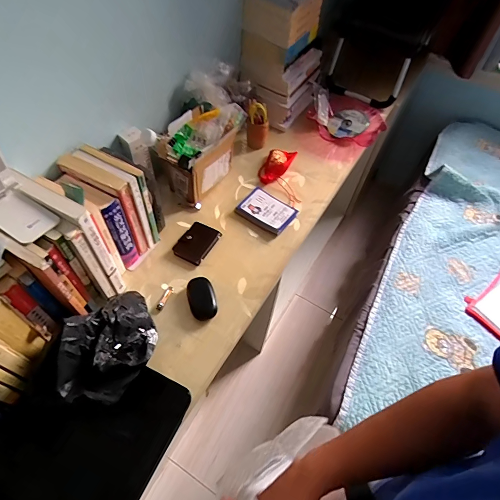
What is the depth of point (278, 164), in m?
0.94
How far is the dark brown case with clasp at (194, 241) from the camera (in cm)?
80.8
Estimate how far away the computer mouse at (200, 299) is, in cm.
71.5
